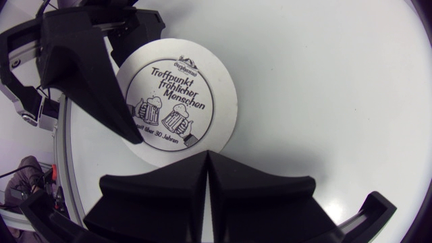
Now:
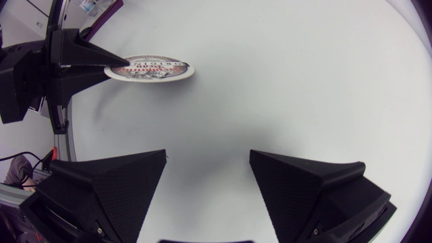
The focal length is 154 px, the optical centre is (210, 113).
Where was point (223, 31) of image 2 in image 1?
[245, 56]
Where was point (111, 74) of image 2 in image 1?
moved
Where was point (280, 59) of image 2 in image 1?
[328, 125]
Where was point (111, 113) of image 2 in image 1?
[103, 148]
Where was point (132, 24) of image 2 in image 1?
hidden
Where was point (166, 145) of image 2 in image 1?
hidden
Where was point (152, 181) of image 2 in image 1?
on the gripper
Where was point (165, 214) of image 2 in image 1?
out of view
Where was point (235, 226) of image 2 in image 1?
out of view
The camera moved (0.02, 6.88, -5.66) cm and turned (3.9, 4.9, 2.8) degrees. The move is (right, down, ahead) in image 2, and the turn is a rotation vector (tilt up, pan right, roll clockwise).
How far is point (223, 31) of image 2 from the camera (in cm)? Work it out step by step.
In image 1: (245, 56)
Lens distortion: too large to triangulate
Depth ≈ 18.6 cm
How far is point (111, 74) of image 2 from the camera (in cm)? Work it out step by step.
In image 1: it moved, so can't triangulate
Depth ≈ 12.0 cm
